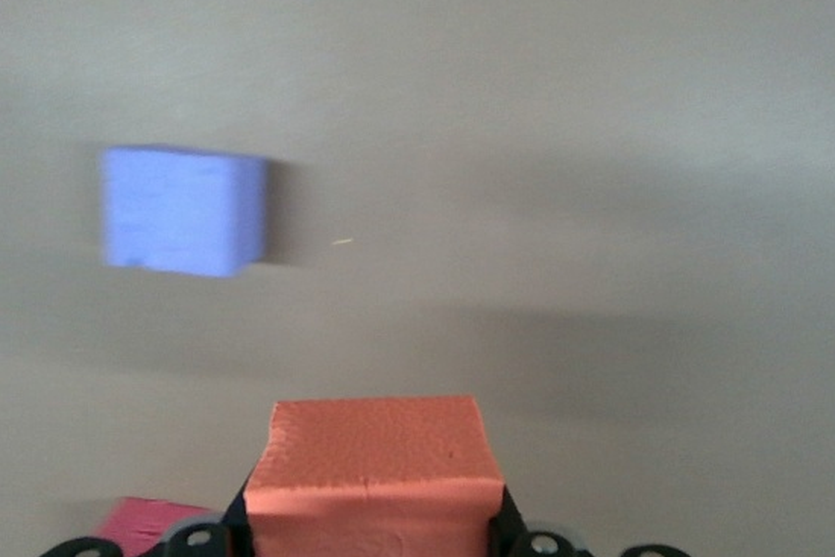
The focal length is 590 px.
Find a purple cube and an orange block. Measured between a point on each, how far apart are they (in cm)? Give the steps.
Purple cube: at (184, 208), depth ≈ 27.6 cm
Orange block: at (372, 497), depth ≈ 12.3 cm
Difference across the image ≈ 12.9 cm
Depth difference = 27.6 - 12.3 = 15.3 cm
Total distance = sqrt(difference across the image^2 + depth difference^2) = sqrt(12.9^2 + 15.3^2) = 20.0 cm
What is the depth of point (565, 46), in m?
0.311
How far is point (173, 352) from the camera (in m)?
0.358
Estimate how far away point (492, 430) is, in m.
0.370
